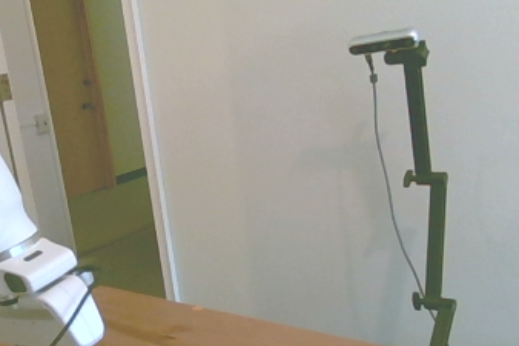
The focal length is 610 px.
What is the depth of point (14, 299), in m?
0.676
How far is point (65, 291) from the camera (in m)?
0.635
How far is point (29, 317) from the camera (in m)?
0.687
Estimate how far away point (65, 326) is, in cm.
64.2
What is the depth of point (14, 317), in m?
0.713
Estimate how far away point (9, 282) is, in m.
0.644
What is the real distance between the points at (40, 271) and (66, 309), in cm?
4.8
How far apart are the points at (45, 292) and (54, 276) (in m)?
0.020
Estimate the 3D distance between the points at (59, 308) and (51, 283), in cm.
3.1
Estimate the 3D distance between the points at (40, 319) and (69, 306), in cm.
6.0
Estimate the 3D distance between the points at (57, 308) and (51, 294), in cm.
1.6
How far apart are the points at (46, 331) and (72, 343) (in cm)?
4.4
